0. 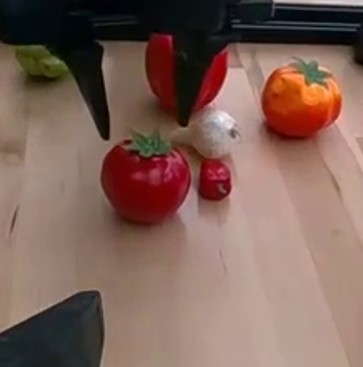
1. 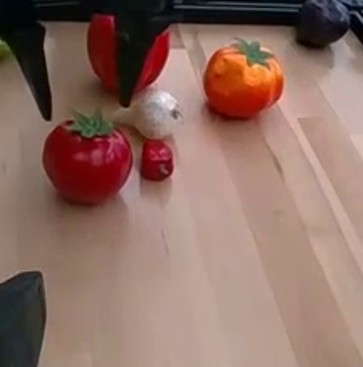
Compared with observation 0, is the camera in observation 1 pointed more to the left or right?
right

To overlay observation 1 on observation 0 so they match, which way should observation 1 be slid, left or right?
right

